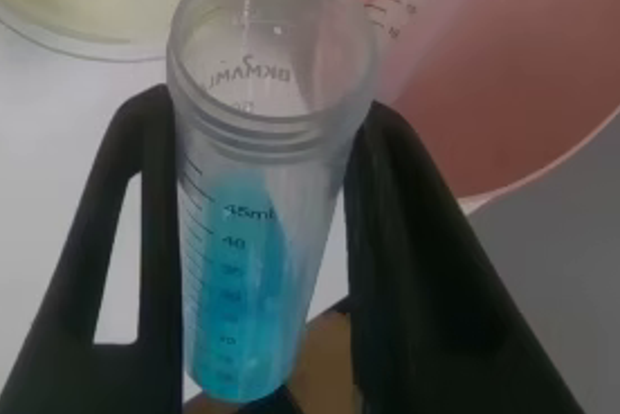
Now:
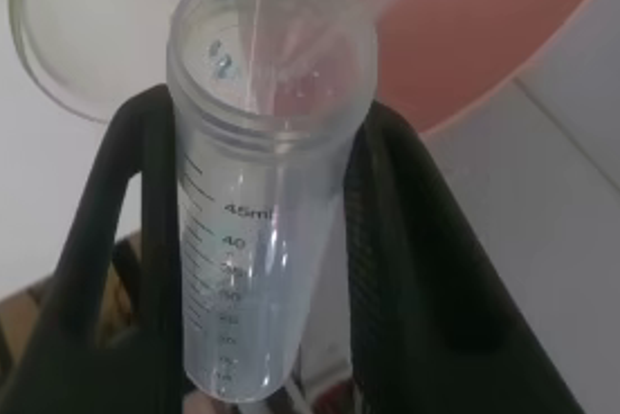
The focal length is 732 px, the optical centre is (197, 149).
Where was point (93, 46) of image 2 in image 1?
hidden
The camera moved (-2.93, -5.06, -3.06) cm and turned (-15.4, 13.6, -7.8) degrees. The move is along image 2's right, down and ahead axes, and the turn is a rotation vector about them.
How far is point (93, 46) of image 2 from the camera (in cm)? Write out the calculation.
Same point in image 1: hidden, so can't triangulate
Depth ≈ 28.5 cm
